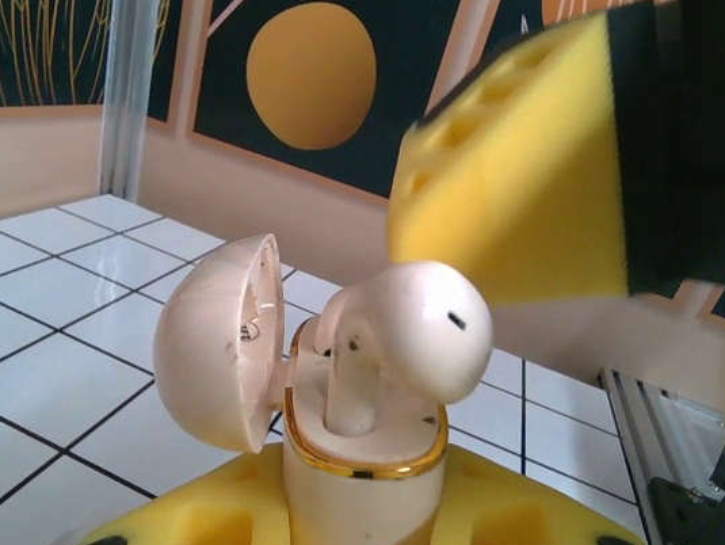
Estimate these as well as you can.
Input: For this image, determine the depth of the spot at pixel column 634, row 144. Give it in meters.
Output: ~0.108 meters
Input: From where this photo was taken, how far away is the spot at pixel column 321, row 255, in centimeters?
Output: ~74.8 centimeters
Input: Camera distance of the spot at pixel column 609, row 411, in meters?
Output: ~0.587 meters
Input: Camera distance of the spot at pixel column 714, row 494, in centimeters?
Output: ~49.6 centimeters
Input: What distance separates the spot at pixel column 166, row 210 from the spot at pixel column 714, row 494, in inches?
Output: ~29.5 inches
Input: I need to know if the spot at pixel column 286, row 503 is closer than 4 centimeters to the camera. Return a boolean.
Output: False
